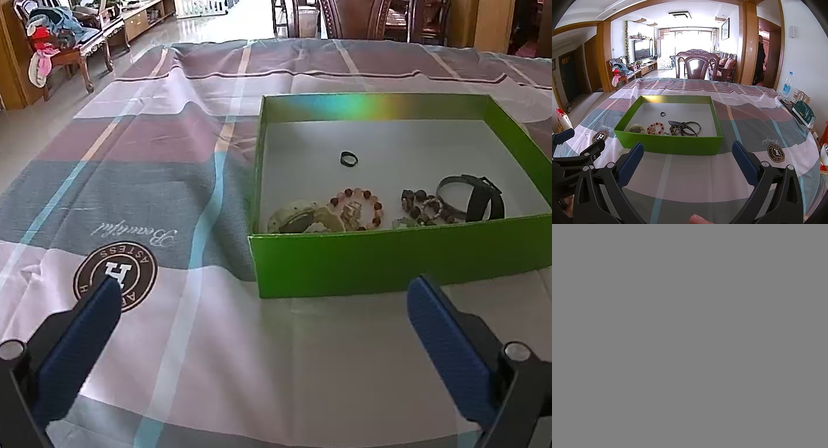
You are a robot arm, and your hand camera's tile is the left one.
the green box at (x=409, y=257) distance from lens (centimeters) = 23.9
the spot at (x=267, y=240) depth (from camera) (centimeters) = 22.4
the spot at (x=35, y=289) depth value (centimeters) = 28.0
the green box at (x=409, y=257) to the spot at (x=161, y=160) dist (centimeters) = 31.2
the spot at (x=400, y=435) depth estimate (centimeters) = 19.2
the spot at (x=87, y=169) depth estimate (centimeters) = 41.5
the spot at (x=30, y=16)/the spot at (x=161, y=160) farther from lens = spot at (x=30, y=16)
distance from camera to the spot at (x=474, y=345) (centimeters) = 7.4
